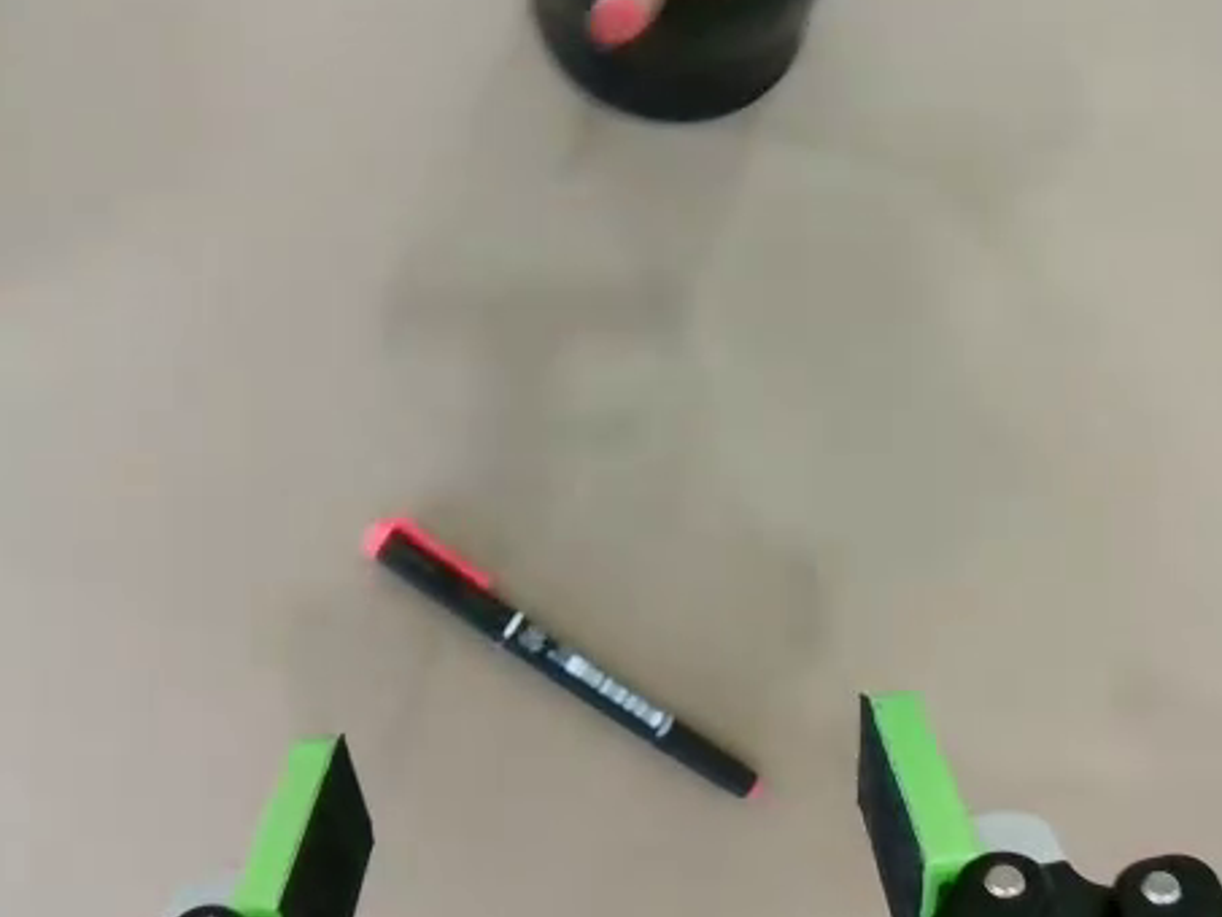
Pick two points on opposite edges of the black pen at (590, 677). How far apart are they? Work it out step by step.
Actual size ≈ 13.7 cm
Edges: (371, 526), (757, 793)
Size in the image = sqrt((757 - 371)^2 + (793 - 526)^2) = 469 px
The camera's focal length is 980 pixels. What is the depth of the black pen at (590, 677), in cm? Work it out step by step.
Depth = focal length * actual size / size in the image = 980 * 13.7 / 469 = 28.6 cm
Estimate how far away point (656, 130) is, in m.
0.28
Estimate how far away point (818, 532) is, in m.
0.28
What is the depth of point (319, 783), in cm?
12.9
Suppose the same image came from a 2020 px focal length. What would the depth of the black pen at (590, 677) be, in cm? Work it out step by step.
Depth = focal length * actual size / size in the image = 2020 * 13.7 / 469 = 59.0 cm
